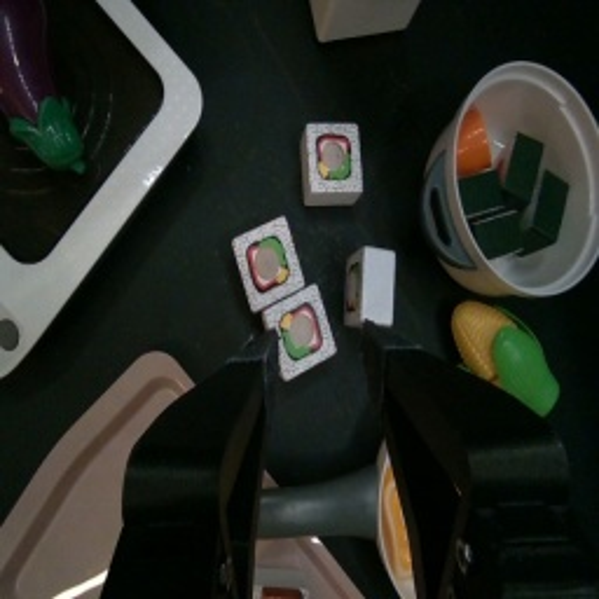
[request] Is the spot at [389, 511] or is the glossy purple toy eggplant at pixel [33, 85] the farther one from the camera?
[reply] The spot at [389, 511] is the more distant one.
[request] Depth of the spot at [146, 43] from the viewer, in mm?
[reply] I'd say 218mm.
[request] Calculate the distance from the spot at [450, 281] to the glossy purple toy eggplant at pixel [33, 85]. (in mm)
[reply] Just about 278mm.
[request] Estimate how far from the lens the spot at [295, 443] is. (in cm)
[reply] 25.2cm from the camera.
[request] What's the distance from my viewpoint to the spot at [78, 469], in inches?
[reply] About 8.7in from the camera.
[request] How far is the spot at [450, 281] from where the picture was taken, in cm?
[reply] That's 28.5cm.
